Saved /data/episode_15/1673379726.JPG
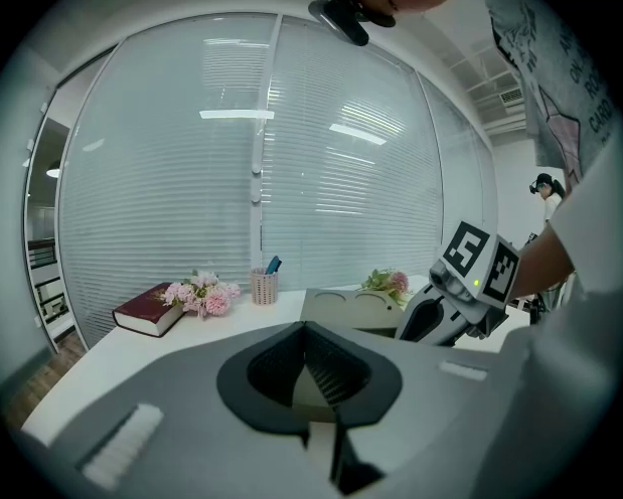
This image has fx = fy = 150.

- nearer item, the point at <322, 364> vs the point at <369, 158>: the point at <322, 364>
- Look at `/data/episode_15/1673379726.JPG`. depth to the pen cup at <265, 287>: 41.6 centimeters
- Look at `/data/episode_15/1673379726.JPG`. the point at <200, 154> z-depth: 38.7 centimeters
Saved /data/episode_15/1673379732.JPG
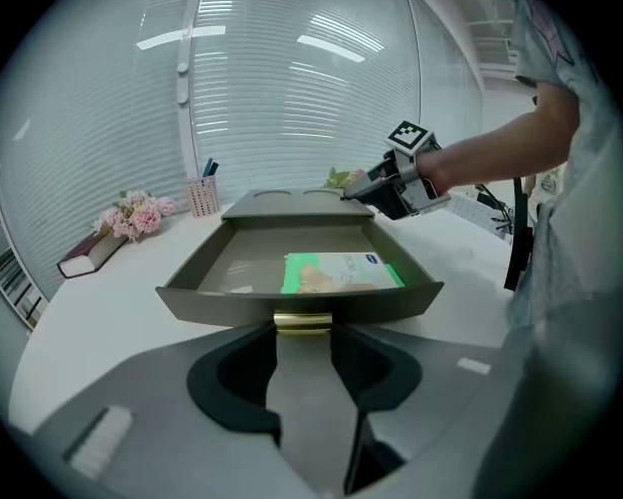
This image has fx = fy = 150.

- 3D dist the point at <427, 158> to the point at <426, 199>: 5.8 centimeters
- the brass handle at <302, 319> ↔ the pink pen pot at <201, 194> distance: 38.1 centimeters
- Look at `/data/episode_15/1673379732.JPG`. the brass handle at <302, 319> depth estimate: 9.5 centimeters
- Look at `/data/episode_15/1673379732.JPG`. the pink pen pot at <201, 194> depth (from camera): 30.8 centimeters
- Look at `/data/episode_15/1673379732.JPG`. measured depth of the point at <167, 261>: 16.7 centimeters
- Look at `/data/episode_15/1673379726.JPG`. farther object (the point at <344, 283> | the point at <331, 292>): the point at <344, 283>
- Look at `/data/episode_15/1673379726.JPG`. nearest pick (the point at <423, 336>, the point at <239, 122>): the point at <423, 336>
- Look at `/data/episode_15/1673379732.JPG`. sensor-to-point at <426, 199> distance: 18.4 centimeters
